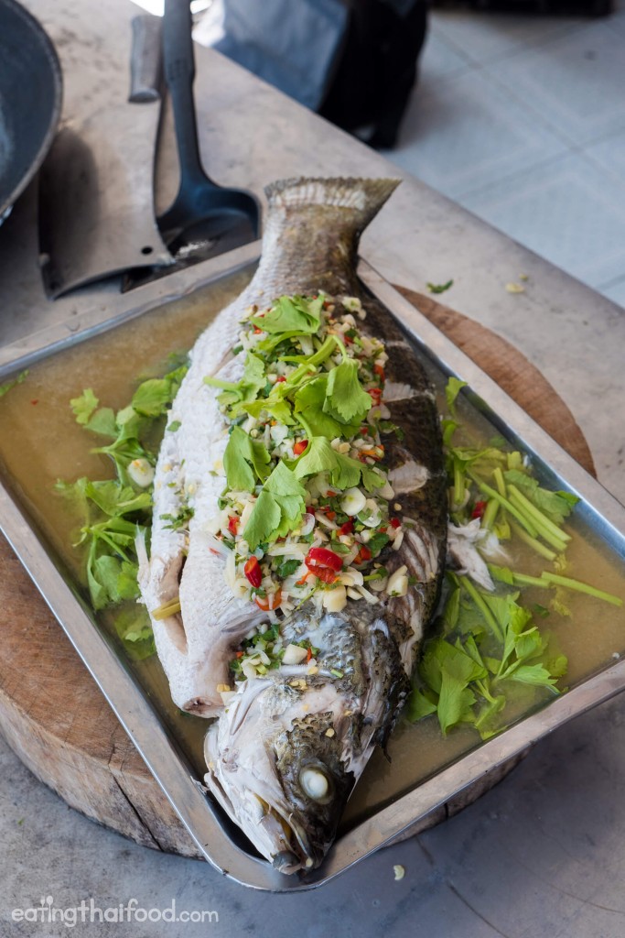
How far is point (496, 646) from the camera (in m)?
1.07
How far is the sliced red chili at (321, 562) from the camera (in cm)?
102.5
